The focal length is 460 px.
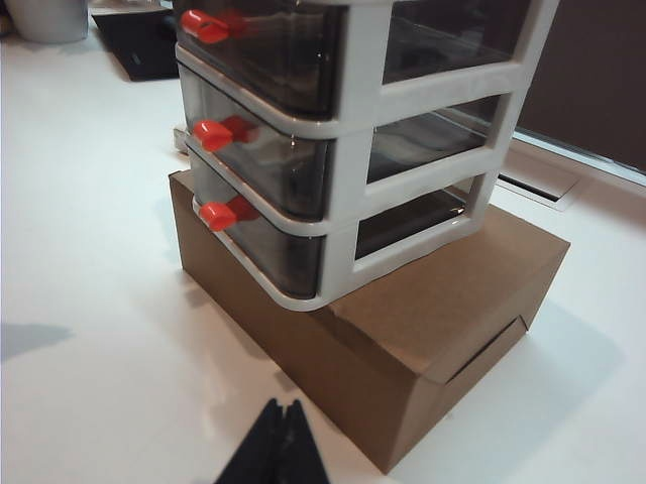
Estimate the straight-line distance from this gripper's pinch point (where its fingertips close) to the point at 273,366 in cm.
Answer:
23.5

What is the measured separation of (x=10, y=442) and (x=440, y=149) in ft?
0.98

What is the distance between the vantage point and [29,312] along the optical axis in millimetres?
344

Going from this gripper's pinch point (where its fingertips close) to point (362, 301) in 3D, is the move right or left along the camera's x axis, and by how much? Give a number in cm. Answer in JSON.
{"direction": "right", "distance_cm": 2.8}

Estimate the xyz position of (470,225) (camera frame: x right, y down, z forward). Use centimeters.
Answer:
(9.6, -1.0, 30.9)

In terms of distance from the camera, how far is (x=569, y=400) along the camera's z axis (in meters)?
0.32

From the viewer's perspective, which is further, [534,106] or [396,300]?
[534,106]

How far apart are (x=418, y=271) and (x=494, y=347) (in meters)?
0.08

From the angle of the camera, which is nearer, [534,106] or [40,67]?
[534,106]

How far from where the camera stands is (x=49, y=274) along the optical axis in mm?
377

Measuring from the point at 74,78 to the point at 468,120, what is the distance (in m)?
0.69

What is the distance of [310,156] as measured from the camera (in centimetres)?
19.3

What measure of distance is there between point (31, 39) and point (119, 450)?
853 millimetres

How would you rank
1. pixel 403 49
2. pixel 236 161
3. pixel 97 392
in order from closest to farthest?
pixel 403 49 < pixel 236 161 < pixel 97 392

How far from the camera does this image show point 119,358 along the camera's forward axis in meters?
0.32

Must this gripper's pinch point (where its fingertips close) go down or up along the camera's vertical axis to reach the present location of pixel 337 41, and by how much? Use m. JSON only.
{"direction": "up", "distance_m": 0.108}

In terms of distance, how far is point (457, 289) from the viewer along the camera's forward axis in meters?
0.27

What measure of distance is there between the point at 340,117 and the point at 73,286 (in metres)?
0.29

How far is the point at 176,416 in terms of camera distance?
0.942 ft

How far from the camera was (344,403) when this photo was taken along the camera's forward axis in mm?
272

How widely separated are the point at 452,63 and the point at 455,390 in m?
0.19

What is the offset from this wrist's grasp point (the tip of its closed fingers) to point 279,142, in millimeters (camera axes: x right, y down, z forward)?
(-13, -80, 104)

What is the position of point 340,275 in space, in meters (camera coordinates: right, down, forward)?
(0.006, 0.019, 0.242)

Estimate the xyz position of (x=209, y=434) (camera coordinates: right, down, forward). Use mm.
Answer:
(-73, 118, 280)

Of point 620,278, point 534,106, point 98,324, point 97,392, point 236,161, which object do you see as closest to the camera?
point 236,161

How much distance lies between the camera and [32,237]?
1.352 ft

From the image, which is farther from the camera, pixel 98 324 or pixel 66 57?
pixel 66 57
